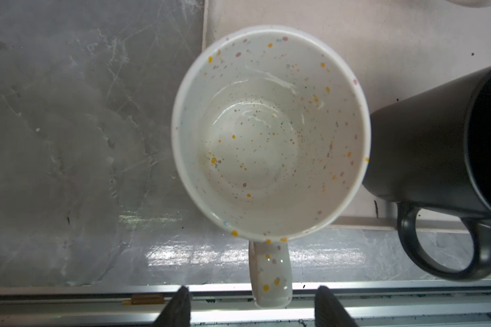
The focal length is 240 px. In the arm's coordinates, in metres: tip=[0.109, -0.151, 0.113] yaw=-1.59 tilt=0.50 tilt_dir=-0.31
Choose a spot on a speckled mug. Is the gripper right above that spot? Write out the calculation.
Speckled mug: pixel (269, 132)
Where the gripper would land: (244, 275)
Gap right in the picture ≈ 0.030 m
Gap up in the picture ≈ 0.080 m
Picture right, in the arm's axes = (cos(yaw), sin(yaw)) = (cos(-1.59), sin(-1.59)) = (-0.019, -1.000)
Picture up, in the arm's axes = (-sin(yaw), cos(yaw)) = (1.000, -0.019)
Move = gap right · picture right + gap up · picture up = 0.030 · (-0.019, -1.000) + 0.080 · (1.000, -0.019) = (0.079, -0.032) m
Target = tip + move = (0.109, -0.151) + (0.079, -0.032) = (0.188, -0.183) m
Distance to move = √(0.079² + (-0.032)²) = 0.085 m
Lined up (within 0.02 m)? 0.085 ≥ 0.02, so no
